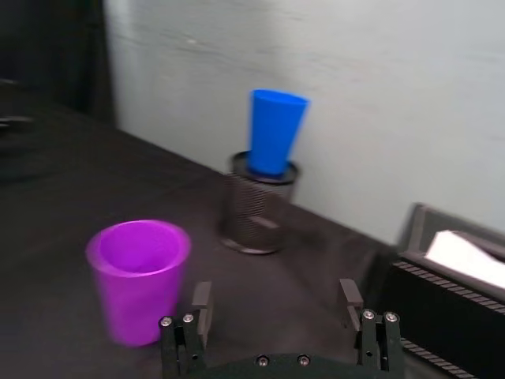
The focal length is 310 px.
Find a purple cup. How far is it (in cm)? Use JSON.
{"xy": [136, 257], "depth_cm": 25.0}
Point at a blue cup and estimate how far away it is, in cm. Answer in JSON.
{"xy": [278, 112], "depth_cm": 30.8}
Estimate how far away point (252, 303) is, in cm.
30.0
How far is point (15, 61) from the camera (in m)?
0.748
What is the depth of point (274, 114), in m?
0.309
